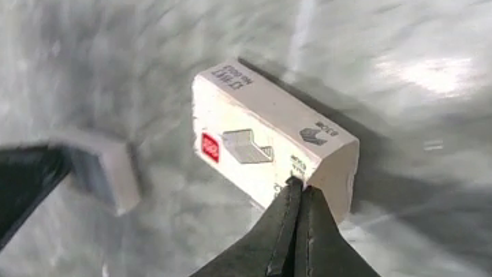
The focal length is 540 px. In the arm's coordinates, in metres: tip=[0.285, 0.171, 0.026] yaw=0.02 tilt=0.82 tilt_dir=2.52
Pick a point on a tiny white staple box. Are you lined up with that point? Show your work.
Tiny white staple box: at (258, 134)
Where the gripper would land, going straight down: (339, 177)
Error right in the image: about -0.015 m
Error up in the image: about 0.016 m
Image right, in the arm's axes = (cos(yaw), sin(yaw)) = (cos(0.02), sin(0.02)) = (1.000, 0.020)
Image up, in the arm's axes = (-sin(yaw), cos(yaw)) = (-0.020, 1.000)
Move = error right * image right + error up * image up = -0.015 * (1.000, 0.020) + 0.016 * (-0.020, 1.000) = (-0.015, 0.016) m
New position = tip + move = (0.285, 0.171) + (-0.015, 0.016) = (0.270, 0.187) m
Length of the move = sqrt((-0.015)^2 + 0.016^2) = 0.022 m
Lined up (within 0.02 m)? 0.022 >= 0.02, so no
